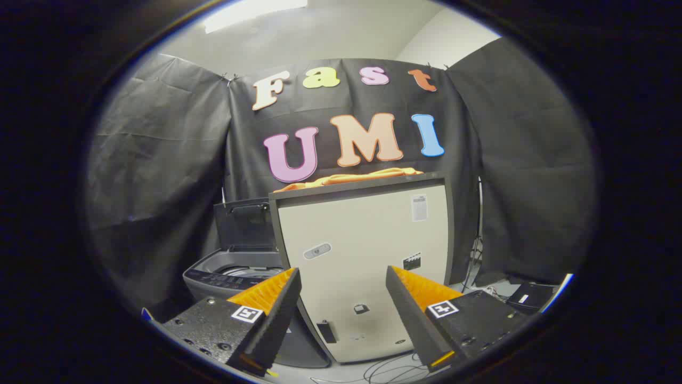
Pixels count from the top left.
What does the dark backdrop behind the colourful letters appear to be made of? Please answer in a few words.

Fabric or a similar sheet material

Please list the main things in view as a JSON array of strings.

["colourful letters", "dark backdrop", "cabinet-like unit with an off-white front", "orange item on top of the unit", "dark appliance with an open lid", "two gripper fingers", "black-and-white markers", "cables", "ceiling light"]

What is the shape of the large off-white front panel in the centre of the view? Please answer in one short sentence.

The panel is roughly rectangular.

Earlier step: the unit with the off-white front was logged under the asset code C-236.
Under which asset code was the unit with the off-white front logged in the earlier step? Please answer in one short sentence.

The unit was logged under the asset code C-236.

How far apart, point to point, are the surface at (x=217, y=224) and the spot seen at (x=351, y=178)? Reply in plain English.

The real-world distance between the surface at (x=217, y=224) and the spot seen at (x=351, y=178) is approximately 0.62 metres.

